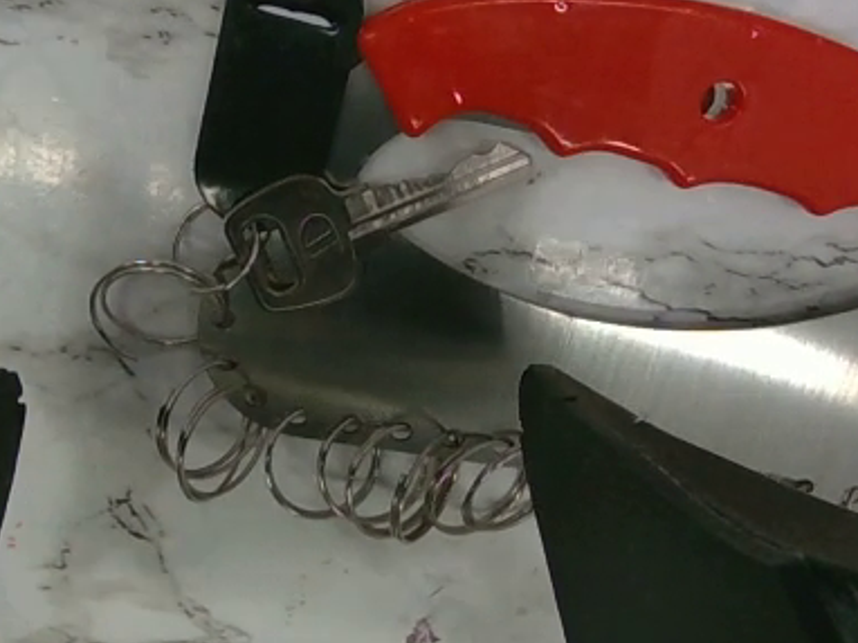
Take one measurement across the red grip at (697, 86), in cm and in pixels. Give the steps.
Physical size ~ 2.8 cm
Edge pixels: (674, 179), (717, 7)
Size in pixels = sqrt((717 - 674)**2 + (179 - 7)**2) = 177 px
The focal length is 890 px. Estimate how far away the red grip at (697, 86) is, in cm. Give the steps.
Distance from the camera = focal length * physical size / size in pixels = 890 * 2.8 / 177 = 14.1 cm
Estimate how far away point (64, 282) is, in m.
0.165
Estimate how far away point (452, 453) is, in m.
0.175
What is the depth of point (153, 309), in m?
0.166
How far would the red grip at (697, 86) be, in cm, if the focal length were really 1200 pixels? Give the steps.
Distance from the camera = focal length * physical size / size in pixels = 1200 * 2.8 / 177 = 19.0 cm
